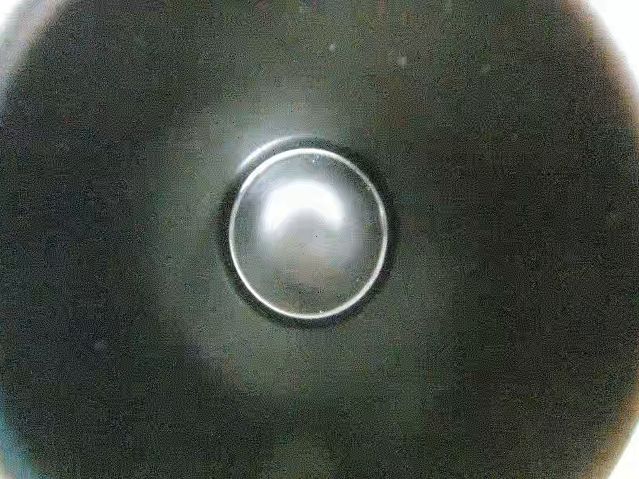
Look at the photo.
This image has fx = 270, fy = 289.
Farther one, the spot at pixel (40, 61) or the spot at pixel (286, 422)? spot at pixel (286, 422)
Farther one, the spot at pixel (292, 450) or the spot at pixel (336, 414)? spot at pixel (336, 414)
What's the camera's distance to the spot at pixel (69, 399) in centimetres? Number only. 6.2
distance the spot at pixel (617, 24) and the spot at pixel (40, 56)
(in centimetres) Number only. 12.5
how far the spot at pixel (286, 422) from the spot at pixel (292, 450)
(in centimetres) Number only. 3.5
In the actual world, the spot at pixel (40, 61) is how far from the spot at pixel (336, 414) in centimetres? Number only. 12.0
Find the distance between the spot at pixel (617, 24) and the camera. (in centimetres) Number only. 6.2
